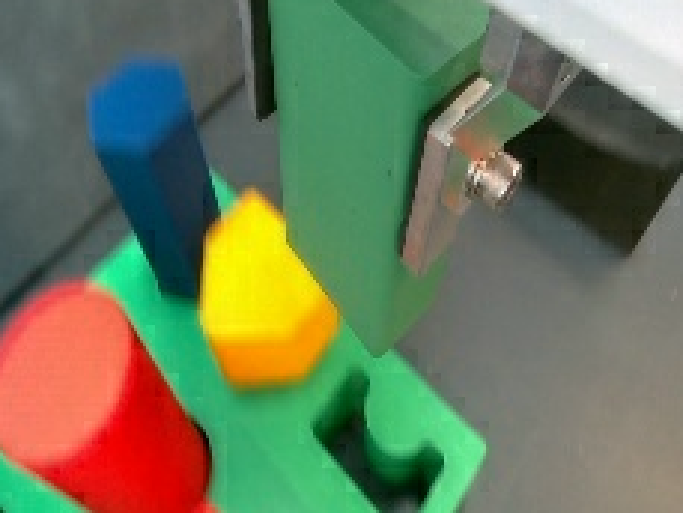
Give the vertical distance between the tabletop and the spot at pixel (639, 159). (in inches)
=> 2.4
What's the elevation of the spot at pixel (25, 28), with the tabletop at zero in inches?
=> 3.6
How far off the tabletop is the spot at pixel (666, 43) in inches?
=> 9.8
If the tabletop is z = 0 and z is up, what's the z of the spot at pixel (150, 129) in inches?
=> 5.9
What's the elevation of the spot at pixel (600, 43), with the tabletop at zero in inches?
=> 9.7
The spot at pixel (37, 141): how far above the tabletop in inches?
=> 2.0
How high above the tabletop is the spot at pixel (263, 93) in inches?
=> 7.1
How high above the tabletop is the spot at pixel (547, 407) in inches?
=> 0.0
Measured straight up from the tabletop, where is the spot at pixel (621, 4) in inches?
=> 9.9
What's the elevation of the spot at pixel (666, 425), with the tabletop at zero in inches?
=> 0.0
